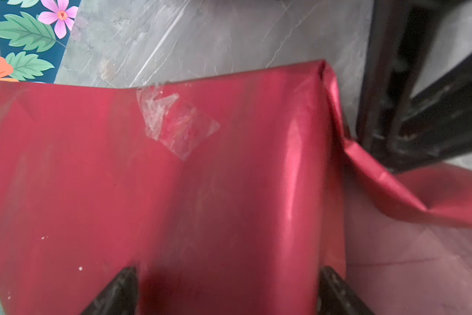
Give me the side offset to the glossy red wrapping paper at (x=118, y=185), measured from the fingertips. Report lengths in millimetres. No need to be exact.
49 millimetres to the left
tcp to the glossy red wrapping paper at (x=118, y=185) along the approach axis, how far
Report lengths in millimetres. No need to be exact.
32 millimetres
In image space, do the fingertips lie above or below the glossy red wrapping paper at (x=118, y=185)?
below
